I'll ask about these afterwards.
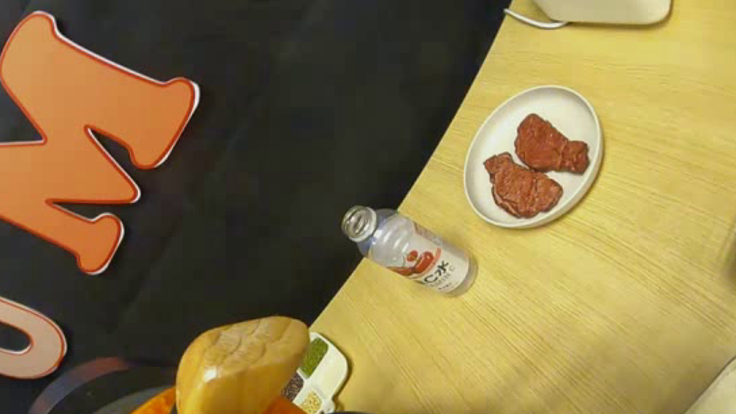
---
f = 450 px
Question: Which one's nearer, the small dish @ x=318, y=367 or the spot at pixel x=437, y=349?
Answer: the spot at pixel x=437, y=349

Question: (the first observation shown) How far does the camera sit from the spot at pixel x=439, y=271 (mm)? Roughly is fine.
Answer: 523 millimeters

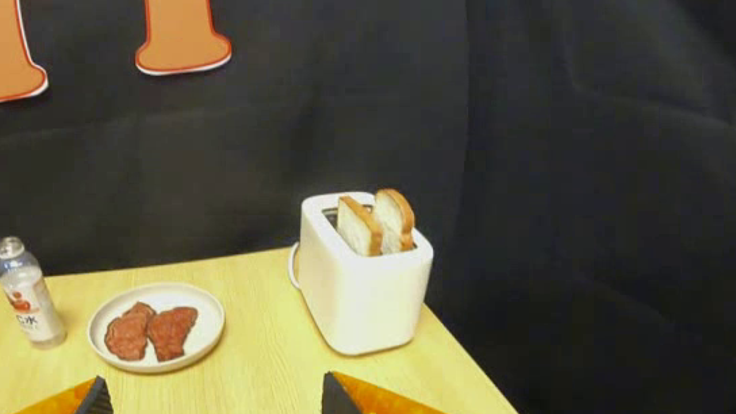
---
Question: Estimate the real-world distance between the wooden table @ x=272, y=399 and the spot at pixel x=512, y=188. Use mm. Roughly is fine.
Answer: 629 millimeters

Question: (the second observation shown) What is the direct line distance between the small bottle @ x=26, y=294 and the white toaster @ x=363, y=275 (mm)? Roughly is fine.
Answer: 452 millimeters

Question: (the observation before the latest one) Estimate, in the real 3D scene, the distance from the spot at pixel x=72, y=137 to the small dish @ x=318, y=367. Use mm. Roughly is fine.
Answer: 580 millimeters

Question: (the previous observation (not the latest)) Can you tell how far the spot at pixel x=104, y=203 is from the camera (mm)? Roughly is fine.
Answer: 570 millimeters

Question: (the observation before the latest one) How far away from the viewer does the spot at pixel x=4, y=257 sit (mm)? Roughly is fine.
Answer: 523 millimeters

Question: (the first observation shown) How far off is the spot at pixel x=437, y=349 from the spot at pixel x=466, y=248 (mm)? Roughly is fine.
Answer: 161 millimeters

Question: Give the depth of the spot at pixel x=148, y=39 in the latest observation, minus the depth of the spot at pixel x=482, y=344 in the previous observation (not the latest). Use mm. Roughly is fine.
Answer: 99 millimeters

